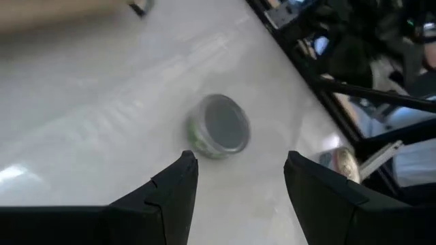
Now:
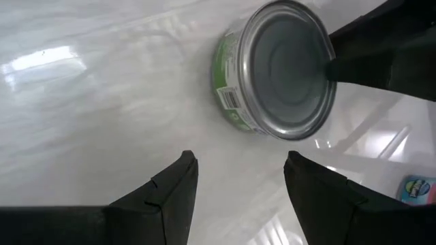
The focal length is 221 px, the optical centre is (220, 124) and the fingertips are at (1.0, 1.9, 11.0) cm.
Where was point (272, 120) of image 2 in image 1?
[226, 147]
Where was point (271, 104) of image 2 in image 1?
[223, 141]
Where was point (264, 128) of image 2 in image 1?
[223, 152]
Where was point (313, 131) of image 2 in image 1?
[247, 145]
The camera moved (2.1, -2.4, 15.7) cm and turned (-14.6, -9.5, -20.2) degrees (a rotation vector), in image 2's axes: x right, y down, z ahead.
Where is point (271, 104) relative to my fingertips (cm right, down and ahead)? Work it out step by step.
Same point in image 1: (223, 141)
Lens distortion: small, but the point shifts too little to triangulate reliably
Depth ≈ 13.4 cm
Right of the camera = (x − centre x) × depth / focal length = (271 − 220) × 13.4 / 221 = 3.1 cm
Down from the camera = (y − centre y) × depth / focal length = (104 − 124) × 13.4 / 221 = -1.2 cm
Offset = (right, down, depth) − fingertips = (3.1, -1.2, 13.4) − (1.0, 1.9, 11.0) = (2.1, -3.1, 2.4) cm
Would closing now pinch that exact spot? no
